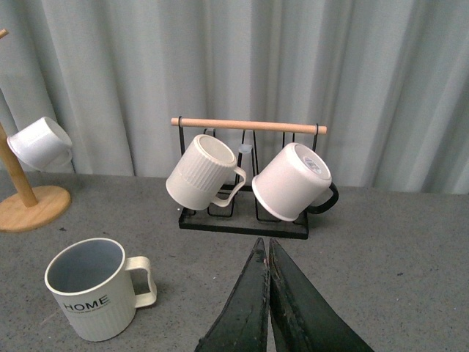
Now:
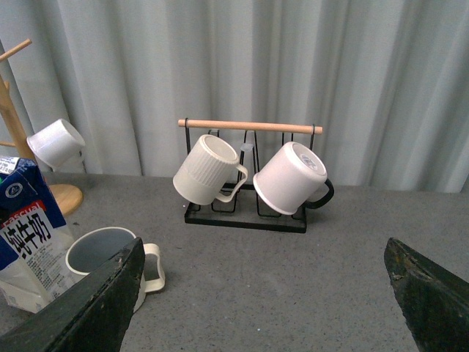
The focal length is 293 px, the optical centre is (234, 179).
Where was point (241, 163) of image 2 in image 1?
[239, 166]
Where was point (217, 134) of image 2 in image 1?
[213, 133]
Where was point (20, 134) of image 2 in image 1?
[0, 133]
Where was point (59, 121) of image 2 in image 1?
[43, 119]
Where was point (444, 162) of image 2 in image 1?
[452, 162]
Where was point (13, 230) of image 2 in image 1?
out of view
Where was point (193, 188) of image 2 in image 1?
[187, 193]
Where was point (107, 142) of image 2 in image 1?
[96, 141]
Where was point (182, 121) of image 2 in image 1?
[176, 120]
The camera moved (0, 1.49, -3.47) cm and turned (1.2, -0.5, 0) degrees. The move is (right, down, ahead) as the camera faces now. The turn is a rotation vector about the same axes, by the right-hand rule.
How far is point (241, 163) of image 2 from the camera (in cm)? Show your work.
In image 1: (239, 166)
Lens distortion: small
Corrected for the turn = (239, 166) rotated by (-1.2, 0.5, 0) degrees = (242, 172)
Shift in y = 172 - 163 = 9 px, too small to triangulate
Depth ≈ 51.9 cm
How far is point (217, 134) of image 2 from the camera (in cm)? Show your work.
In image 1: (213, 133)
Lens distortion: small
Corrected for the turn = (213, 133) rotated by (-1.2, 0.5, 0) degrees = (216, 139)
Shift in y = 139 - 134 = 5 px, too small to triangulate
Depth ≈ 54.3 cm
